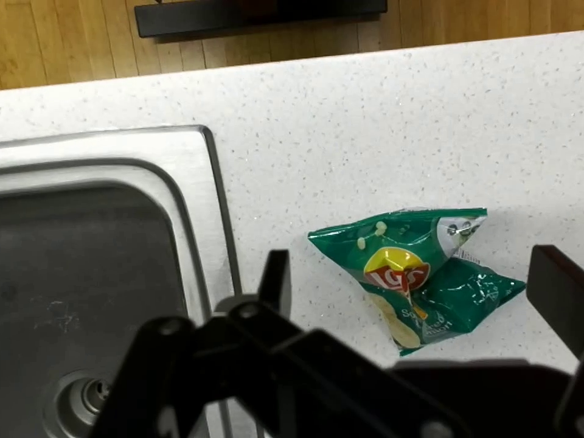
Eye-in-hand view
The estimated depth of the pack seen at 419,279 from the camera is 309 millimeters.
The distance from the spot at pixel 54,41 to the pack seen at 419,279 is 1234 millimeters.
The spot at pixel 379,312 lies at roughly 396 millimeters from the camera.
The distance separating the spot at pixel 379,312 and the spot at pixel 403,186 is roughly 115 millimeters.
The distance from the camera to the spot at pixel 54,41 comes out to 1192 millimeters.
